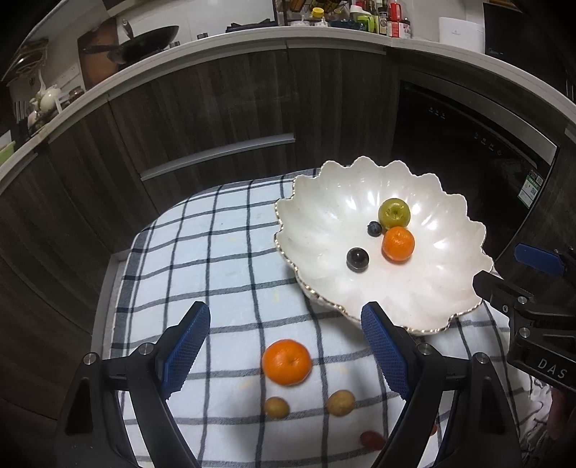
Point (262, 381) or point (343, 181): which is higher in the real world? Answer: It's point (343, 181).
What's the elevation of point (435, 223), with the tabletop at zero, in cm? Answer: It's 3.0 cm up.
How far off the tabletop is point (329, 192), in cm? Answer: Its height is 3.6 cm.
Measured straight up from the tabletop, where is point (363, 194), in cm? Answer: Its height is 2.8 cm.
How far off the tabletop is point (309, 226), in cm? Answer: It's 2.0 cm up.
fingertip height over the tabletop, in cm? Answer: The drop is 11.5 cm.
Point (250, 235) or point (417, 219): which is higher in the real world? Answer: Point (417, 219) is higher.
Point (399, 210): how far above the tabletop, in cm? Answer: Its height is 5.3 cm.
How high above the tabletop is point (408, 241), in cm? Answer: Its height is 4.3 cm.
